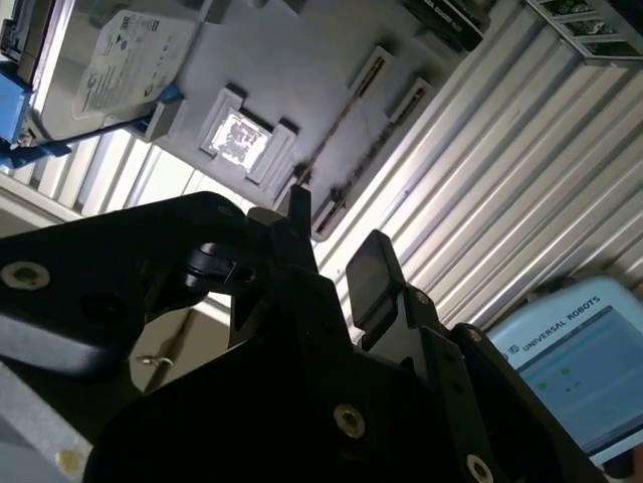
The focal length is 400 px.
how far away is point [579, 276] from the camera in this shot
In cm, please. 36.3
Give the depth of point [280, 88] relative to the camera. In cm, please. 30.1
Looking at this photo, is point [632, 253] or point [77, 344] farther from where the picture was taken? point [632, 253]
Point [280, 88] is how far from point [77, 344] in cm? 27.5
